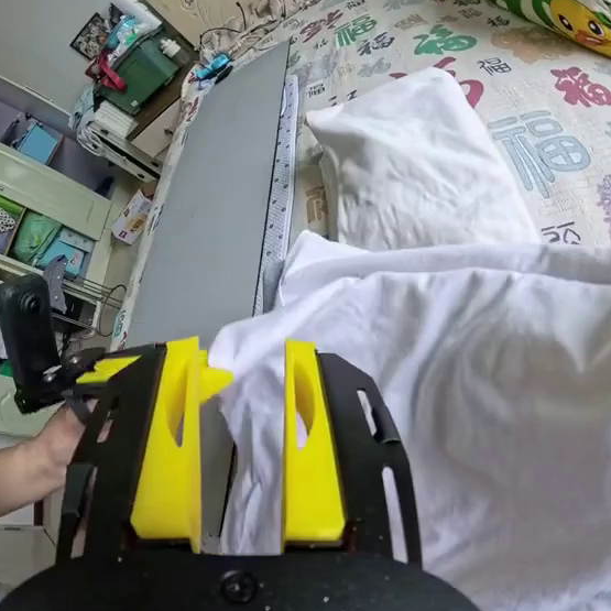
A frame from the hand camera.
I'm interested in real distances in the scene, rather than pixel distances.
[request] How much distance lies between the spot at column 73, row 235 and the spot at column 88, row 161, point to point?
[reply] They're about 87.8cm apart.
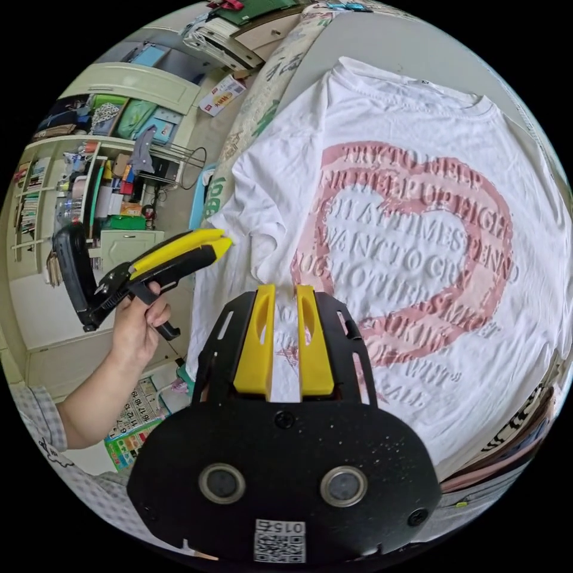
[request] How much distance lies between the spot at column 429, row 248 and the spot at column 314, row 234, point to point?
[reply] They're about 11.3cm apart.
